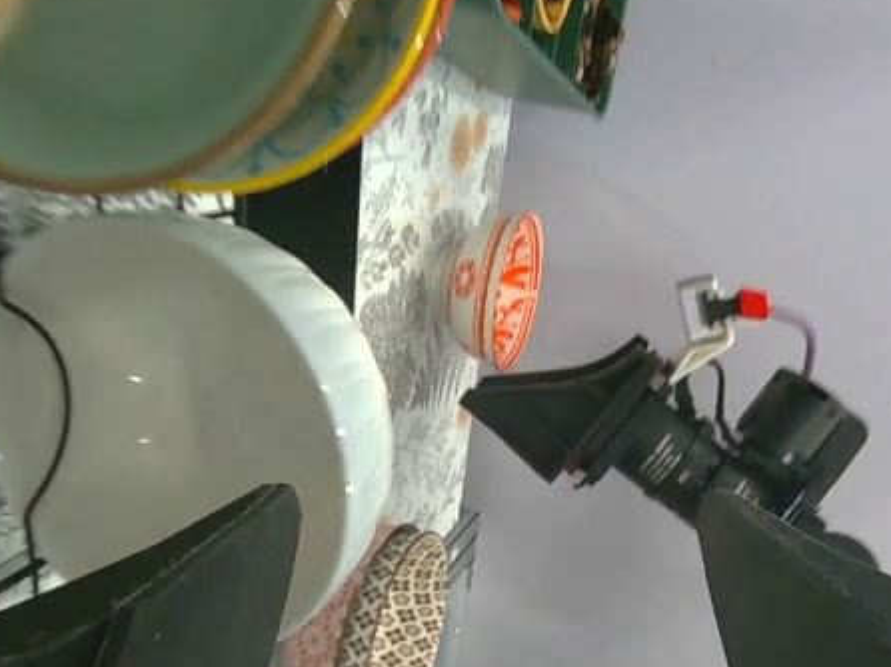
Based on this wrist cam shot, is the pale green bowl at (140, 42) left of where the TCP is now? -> Yes
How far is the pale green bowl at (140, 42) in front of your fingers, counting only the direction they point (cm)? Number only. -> 6.8
